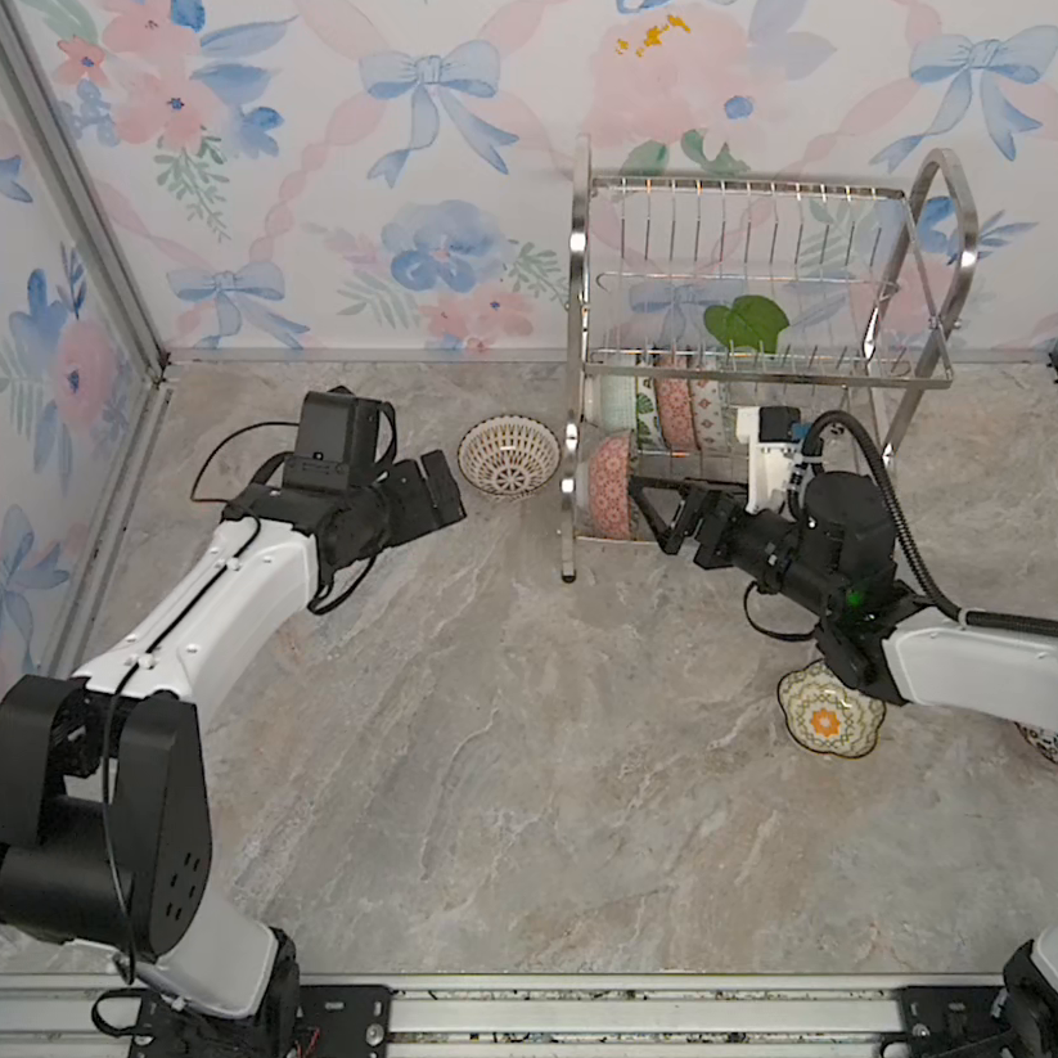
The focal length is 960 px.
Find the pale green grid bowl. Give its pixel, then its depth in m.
(618, 391), 1.017 m
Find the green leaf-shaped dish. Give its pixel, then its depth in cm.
(753, 323), 87.4 cm
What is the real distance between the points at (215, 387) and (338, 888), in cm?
64.6
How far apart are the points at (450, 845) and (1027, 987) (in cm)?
46.1
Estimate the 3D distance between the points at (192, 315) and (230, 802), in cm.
63.1
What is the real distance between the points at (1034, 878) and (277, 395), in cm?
95.4
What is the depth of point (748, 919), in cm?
81.7
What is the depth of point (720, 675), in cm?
95.9
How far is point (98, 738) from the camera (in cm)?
48.9
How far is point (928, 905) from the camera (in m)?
0.824
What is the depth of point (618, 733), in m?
0.918
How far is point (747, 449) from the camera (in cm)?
80.8
